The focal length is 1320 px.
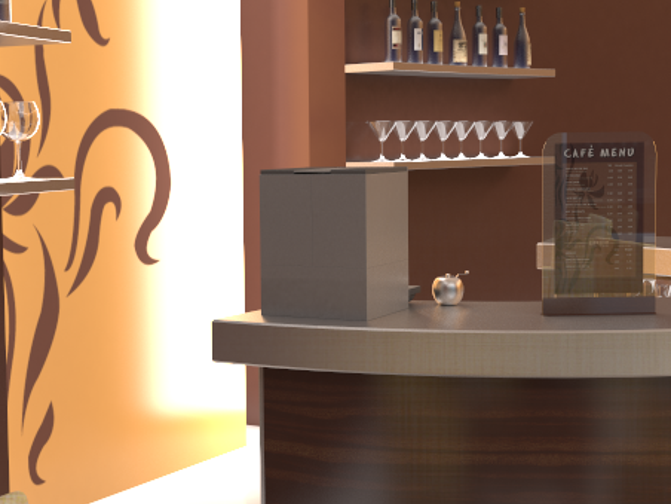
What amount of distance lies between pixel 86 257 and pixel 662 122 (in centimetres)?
354

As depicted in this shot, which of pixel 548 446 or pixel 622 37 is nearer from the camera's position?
pixel 548 446

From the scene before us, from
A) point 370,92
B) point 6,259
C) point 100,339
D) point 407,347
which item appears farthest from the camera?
point 370,92

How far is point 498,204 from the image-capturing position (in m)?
6.65

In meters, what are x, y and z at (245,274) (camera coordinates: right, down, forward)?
(-0.48, 0.12, 6.96)

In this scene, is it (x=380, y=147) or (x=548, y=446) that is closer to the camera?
(x=548, y=446)

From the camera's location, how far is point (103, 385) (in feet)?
18.2

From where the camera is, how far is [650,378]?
2898 millimetres

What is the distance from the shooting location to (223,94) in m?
6.26

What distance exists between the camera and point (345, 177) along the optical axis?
297cm

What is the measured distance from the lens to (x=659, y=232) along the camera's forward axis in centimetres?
746

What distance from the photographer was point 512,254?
6758 mm

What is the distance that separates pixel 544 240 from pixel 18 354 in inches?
105

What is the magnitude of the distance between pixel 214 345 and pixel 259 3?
13.4ft

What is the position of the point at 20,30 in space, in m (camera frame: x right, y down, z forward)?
(-0.84, -0.59, 3.46)

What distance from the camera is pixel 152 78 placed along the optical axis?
5.76 metres

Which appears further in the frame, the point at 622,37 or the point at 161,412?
the point at 622,37

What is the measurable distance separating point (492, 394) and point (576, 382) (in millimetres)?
179

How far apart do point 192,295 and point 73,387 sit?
0.91 metres

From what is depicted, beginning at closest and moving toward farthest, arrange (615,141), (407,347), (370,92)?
(407,347) < (615,141) < (370,92)

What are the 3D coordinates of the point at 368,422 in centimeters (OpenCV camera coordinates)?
(7, 38, 294)

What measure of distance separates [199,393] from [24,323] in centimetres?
129

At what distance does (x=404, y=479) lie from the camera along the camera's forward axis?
2.93 metres
